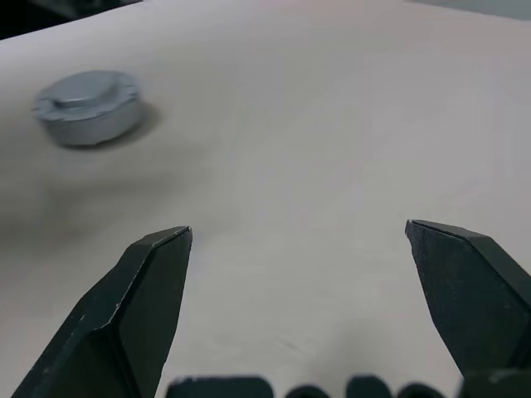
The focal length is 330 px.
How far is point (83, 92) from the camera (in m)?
0.291
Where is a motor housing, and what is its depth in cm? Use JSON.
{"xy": [87, 107], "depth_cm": 28.7}
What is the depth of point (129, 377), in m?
0.063
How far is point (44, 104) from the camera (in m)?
0.297
